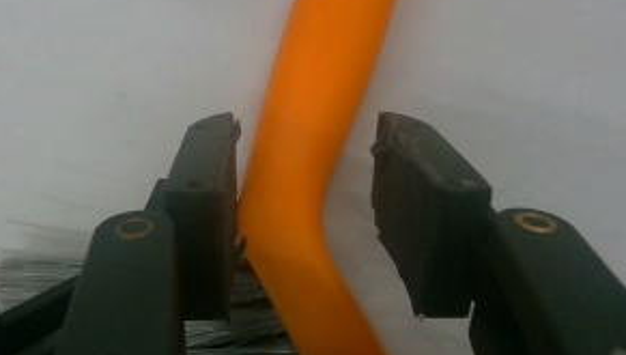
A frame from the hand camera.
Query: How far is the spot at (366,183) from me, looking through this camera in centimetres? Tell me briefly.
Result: The spot at (366,183) sits about 12.1 centimeters away.
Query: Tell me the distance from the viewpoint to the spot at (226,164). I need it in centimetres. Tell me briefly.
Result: Its depth is about 8.1 centimeters.
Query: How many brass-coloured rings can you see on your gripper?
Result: I can see two brass-coloured rings, one on each side of my gripper.
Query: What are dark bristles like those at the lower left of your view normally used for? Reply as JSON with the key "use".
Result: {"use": "brushing or sweeping"}
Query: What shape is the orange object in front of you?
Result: It is a long, smooth, rounded bar with a bend in it.
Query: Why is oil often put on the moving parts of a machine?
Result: Oil reduces friction, so the parts move smoothly and wear down more slowly.
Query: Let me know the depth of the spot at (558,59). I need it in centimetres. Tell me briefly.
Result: 13.0 centimeters from the camera.
